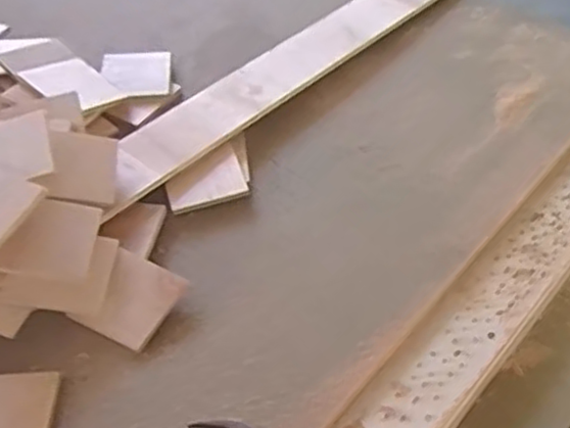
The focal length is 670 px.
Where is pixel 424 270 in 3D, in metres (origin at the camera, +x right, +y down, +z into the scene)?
(0.170, 0.068, 0.804)

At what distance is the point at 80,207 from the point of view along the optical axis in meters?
0.850

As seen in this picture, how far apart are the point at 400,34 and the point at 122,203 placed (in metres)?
0.531

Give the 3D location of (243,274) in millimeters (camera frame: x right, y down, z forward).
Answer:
(-47, 76, 844)

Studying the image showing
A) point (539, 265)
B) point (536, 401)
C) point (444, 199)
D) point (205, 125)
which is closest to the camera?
point (536, 401)

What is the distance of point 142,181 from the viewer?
0.922 m

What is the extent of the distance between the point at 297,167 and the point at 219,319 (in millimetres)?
261

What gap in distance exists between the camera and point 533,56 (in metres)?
1.073

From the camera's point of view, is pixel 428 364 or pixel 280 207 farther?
pixel 280 207

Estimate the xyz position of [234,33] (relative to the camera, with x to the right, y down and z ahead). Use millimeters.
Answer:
(-70, -281, 1143)

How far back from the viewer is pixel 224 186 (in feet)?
3.022

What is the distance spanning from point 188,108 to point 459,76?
412mm

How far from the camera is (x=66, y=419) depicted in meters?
0.742

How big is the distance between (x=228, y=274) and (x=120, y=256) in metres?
0.123

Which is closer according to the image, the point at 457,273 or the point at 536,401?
the point at 536,401

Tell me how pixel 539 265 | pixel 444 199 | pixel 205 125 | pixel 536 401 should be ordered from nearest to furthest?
1. pixel 536 401
2. pixel 539 265
3. pixel 444 199
4. pixel 205 125

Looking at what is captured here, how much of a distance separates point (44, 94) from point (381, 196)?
46.3cm

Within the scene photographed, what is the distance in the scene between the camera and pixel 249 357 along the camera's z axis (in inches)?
30.25

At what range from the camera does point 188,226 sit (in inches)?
35.36

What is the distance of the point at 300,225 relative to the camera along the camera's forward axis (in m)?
0.888

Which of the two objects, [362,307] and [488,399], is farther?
[362,307]

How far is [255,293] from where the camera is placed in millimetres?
822

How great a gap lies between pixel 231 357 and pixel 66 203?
0.260 metres
